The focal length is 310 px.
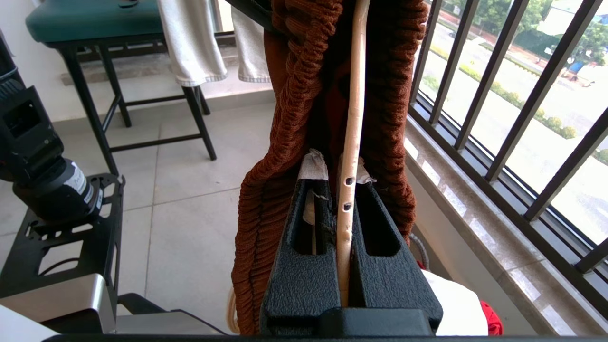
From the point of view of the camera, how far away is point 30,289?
420mm

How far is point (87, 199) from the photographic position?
49.7 cm

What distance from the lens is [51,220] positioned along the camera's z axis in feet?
1.572

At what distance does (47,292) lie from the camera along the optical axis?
41.5 centimetres

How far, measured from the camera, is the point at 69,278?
1.450 feet

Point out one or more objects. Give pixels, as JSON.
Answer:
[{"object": "stool", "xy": [95, 24]}]
